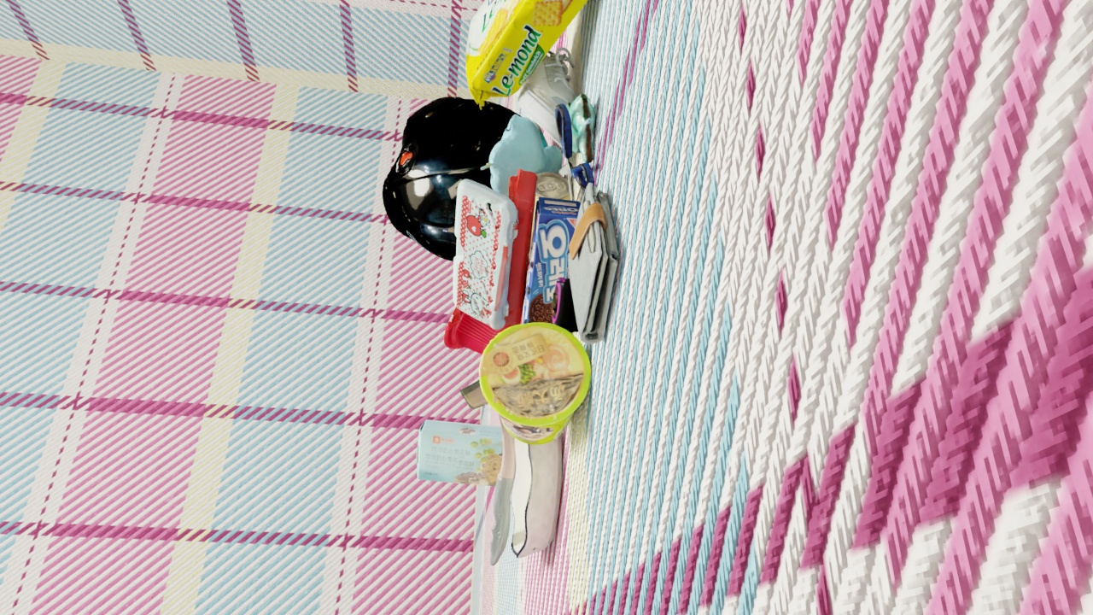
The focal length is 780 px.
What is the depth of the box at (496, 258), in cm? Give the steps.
Edge pixels: (517, 173), (501, 328)
Physical size ≈ 18.9 cm
Apparent size = √((517 − 501)² + (328 − 173)²) = 156 px
Depth = focal length × physical size / apparent size = 780 × 18.9 / 156 = 94.5 cm
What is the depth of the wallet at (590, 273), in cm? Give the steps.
Edge pixels: (591, 183), (591, 343)
Physical size ≈ 15.1 cm
Apparent size = 343 − 183 = 160 px
Depth = focal length × physical size / apparent size = 780 × 15.1 / 160 = 73.6 cm
